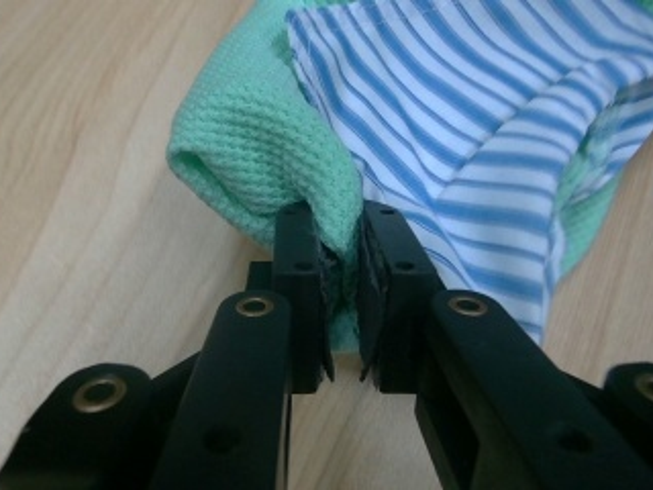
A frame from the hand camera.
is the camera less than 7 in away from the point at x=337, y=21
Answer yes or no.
yes

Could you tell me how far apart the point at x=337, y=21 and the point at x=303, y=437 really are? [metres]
0.120 m

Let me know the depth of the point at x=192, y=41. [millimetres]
160 mm

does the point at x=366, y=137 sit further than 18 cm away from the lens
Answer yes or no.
no

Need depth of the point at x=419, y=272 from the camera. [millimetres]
78 mm

